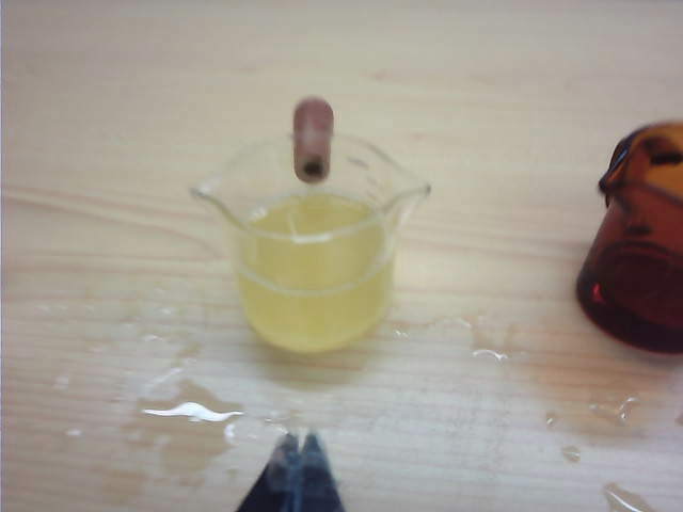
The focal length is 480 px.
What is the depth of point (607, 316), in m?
0.175
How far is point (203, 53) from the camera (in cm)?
37.5
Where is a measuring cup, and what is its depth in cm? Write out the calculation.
Position in the image: (630, 285)
Edges: (630, 134), (630, 342)
Apparent size = 342 − 134 = 208 px
Real size ≈ 7.2 cm
Distance from the camera = focal length × real size / apparent size = 480 × 7.2 / 208 = 16.6 cm
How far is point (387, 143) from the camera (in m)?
0.278
